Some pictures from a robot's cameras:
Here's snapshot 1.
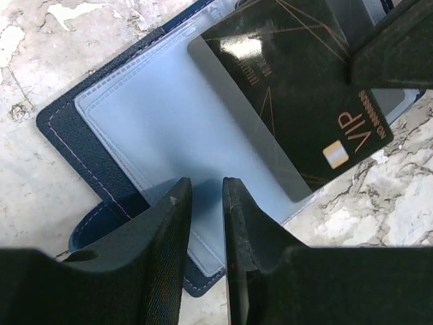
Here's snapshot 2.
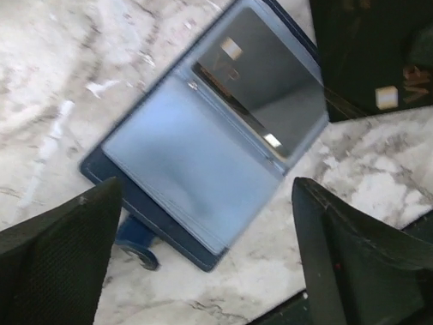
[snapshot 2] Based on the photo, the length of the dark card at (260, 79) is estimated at 82 mm.
